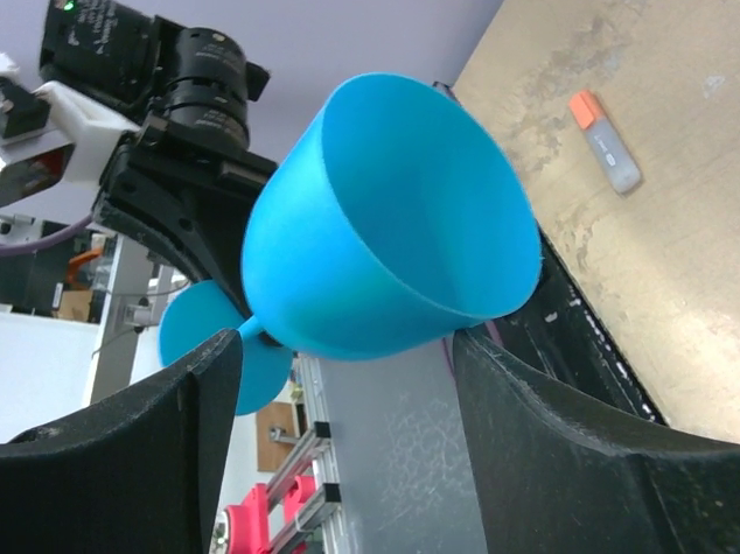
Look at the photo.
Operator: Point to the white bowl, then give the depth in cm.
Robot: I don't see the white bowl anywhere in the frame.
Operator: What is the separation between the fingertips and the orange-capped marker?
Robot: ~39.5 centimeters
